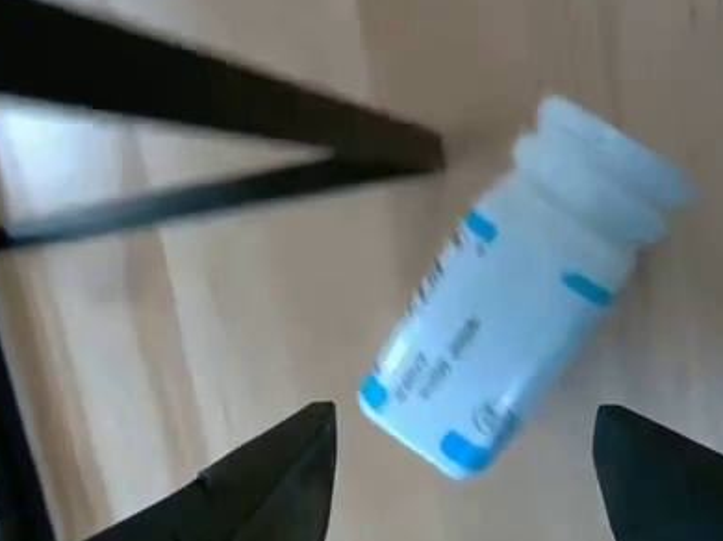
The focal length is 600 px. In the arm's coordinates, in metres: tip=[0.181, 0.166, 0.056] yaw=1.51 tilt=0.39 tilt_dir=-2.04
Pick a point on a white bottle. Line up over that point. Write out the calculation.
White bottle: at (523, 280)
Where the gripper would land: (505, 399)
Error right in the picture ≈ 0.003 m
Error up in the picture ≈ 0.025 m
Picture right, in the arm's axes = (cos(yaw), sin(yaw)) = (cos(1.51), sin(1.51)) = (0.061, 0.998)
Picture up, in the arm's axes = (-sin(yaw), cos(yaw)) = (-0.998, 0.061)
Move = error right × picture right + error up × picture up = 0.003 × (0.061, 0.998) + 0.025 × (-0.998, 0.061) = (-0.025, 0.005) m
Target = tip + move = (0.181, 0.166) + (-0.025, 0.005) = (0.156, 0.171) m
Length of the move = √((-0.025)² + 0.005²) = 0.025 m
Lined up before the move (within 0.02 m)? 0.025 ≥ 0.02, so no
